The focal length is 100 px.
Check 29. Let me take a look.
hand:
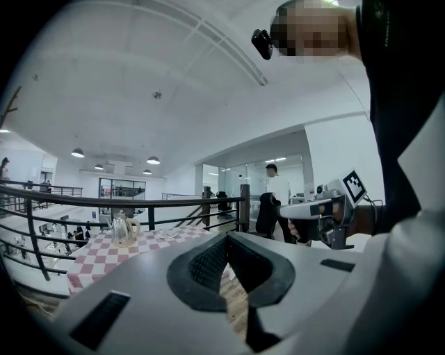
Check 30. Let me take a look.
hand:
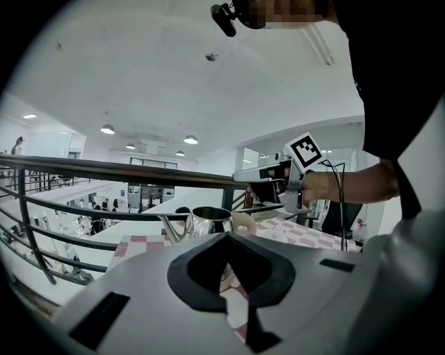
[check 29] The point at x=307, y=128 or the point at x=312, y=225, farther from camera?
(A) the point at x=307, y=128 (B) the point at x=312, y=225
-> A
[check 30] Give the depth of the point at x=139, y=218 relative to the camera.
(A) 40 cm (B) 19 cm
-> A
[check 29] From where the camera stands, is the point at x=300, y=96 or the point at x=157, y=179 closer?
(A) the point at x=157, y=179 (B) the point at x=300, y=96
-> B
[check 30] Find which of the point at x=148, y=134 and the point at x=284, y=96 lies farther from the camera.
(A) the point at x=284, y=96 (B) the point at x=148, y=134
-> B
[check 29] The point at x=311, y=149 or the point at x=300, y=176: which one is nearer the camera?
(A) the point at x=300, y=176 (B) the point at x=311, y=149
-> B
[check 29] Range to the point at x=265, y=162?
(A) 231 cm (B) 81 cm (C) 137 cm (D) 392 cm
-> D
